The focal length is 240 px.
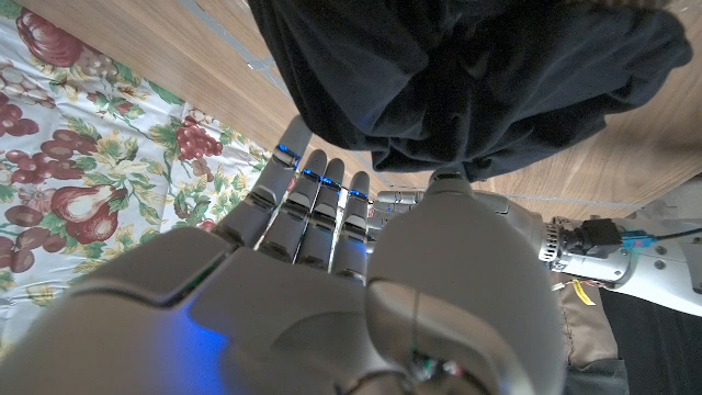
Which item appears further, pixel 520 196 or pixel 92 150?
pixel 520 196

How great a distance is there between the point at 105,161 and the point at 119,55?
0.519 ft

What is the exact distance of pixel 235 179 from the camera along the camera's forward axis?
22.35 inches

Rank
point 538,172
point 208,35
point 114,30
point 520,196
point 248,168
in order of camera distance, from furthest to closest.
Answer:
point 248,168 → point 520,196 → point 538,172 → point 114,30 → point 208,35

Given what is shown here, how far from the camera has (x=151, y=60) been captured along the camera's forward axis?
0.362 meters

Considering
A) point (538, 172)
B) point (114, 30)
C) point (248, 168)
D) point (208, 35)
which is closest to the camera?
point (208, 35)

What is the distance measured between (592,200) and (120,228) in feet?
2.756

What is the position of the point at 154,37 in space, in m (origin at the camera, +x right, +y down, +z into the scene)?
(-0.244, -0.194, 0.309)

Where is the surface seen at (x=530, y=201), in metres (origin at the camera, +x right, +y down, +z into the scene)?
(0.397, -0.004, 0.525)

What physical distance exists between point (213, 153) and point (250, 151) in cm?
9.3

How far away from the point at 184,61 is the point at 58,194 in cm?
27.3

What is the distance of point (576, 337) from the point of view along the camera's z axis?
86.3 cm

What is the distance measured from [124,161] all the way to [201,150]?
122 mm

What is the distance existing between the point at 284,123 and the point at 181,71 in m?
0.166

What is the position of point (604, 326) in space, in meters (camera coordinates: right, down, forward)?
(0.923, 0.406, 0.868)

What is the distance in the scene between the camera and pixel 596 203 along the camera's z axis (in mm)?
454

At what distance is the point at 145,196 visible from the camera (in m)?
0.439

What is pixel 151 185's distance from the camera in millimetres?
446

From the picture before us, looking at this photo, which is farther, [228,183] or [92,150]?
[228,183]

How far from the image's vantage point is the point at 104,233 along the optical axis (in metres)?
0.406

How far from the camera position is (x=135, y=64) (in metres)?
0.383

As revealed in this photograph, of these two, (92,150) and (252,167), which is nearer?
(92,150)

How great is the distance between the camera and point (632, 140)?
275 mm
